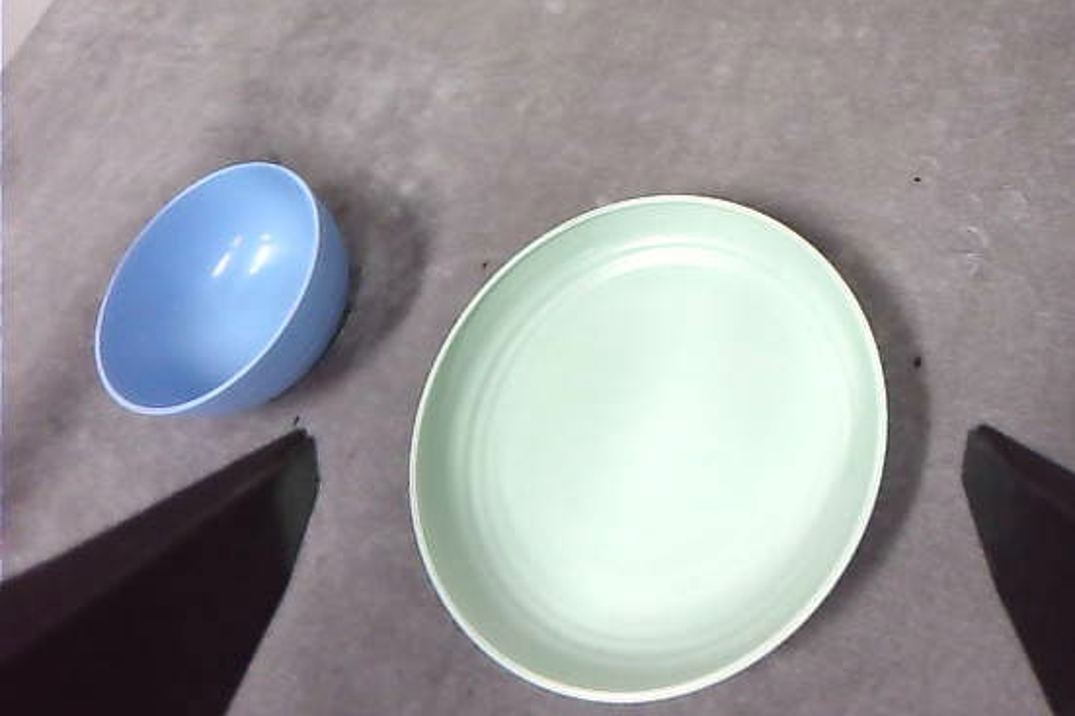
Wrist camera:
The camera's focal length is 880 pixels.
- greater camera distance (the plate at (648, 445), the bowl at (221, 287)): the bowl
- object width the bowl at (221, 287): 5.1 in
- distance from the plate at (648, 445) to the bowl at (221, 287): 10.8 in
